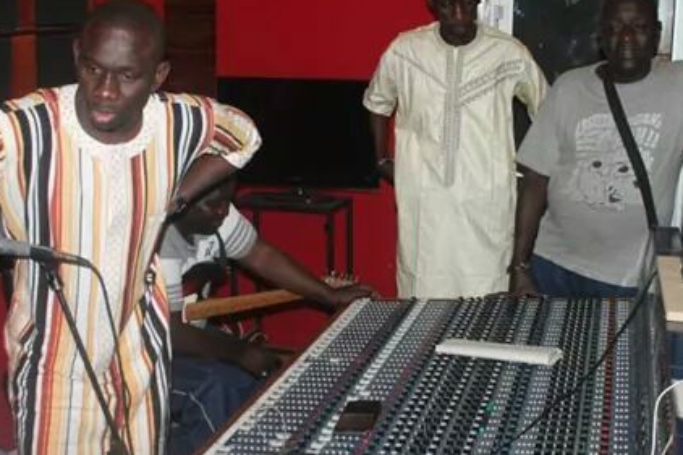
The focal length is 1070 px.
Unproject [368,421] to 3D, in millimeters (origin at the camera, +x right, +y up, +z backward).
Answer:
(55, -396, -2192)

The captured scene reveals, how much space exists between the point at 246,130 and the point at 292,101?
3202 millimetres

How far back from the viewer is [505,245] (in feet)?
14.8

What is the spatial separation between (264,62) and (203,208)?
10.2 feet

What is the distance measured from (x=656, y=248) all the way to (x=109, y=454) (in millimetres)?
1512

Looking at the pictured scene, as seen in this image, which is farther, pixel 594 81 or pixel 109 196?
pixel 594 81

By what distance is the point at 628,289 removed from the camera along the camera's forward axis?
12.6ft

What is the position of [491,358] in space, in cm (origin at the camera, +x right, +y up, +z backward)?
(36, -32, -258)

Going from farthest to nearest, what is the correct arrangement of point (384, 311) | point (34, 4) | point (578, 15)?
point (578, 15) → point (34, 4) → point (384, 311)

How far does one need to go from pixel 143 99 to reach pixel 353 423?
36.8 inches

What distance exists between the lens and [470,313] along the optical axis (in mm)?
2988

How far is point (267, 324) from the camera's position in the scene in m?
6.63

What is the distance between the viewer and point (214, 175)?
298 centimetres

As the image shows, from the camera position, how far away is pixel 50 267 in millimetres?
2369

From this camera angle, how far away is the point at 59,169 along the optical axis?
97.2 inches

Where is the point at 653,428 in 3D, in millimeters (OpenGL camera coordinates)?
(583, -376, -1990)

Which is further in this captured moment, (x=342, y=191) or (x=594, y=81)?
(x=342, y=191)

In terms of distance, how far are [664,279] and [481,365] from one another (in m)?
0.47

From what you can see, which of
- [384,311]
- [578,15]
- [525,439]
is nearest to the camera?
[525,439]

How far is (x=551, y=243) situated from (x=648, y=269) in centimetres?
103

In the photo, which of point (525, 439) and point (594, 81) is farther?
point (594, 81)

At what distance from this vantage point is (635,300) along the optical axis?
3.14 meters

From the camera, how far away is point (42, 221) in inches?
97.7
